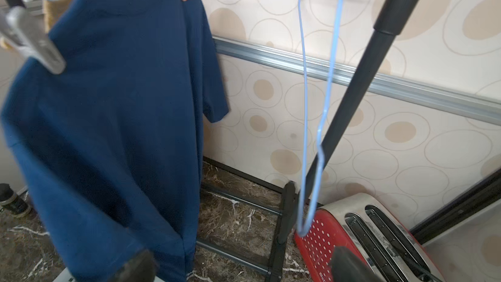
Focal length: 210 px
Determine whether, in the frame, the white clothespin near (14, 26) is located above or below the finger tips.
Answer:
Above
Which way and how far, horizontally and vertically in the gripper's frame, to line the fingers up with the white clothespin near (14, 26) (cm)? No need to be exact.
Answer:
15 cm to the left / 9 cm up
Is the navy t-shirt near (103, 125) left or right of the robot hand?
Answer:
Left
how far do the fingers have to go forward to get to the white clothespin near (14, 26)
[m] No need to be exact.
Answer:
~0.08 m
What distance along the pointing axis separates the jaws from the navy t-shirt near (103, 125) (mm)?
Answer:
~151 mm
